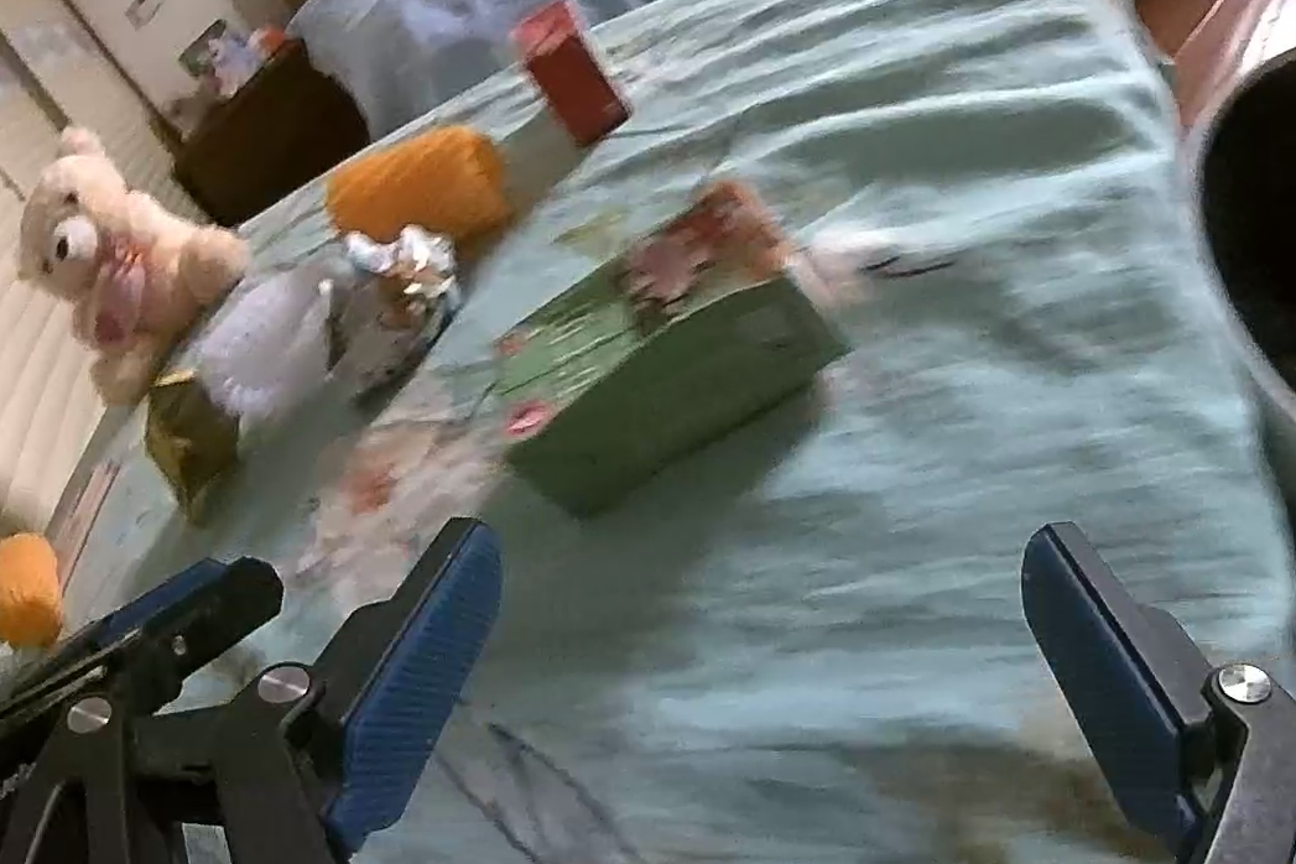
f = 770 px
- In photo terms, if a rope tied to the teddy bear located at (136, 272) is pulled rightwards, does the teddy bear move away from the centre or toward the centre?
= toward the centre
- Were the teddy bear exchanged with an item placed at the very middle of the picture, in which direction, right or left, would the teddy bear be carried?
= right
